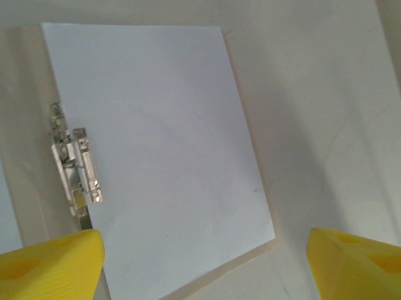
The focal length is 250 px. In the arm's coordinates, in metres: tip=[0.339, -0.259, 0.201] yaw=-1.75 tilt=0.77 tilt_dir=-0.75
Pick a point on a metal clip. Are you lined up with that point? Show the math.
Metal clip: at (77, 164)
Going straight down, the gripper lands at: (123, 212)
Error right in the picture ≈ -0.046 m
Error up in the picture ≈ 0.046 m
Picture right, in the arm's axes = (cos(yaw), sin(yaw)) = (cos(-1.75), sin(-1.75)) = (-0.178, -0.984)
Picture up, in the arm's axes = (-sin(yaw), cos(yaw)) = (0.984, -0.178)
Move = error right × picture right + error up × picture up = -0.046 × (-0.178, -0.984) + 0.046 × (0.984, -0.178) = (0.053, 0.037) m
New position = tip + move = (0.339, -0.259) + (0.053, 0.037) = (0.392, -0.222) m
Distance to move = √(0.053² + 0.037²) = 0.065 m
Lined up (within 0.02 m)? 0.065 ≥ 0.02, so no
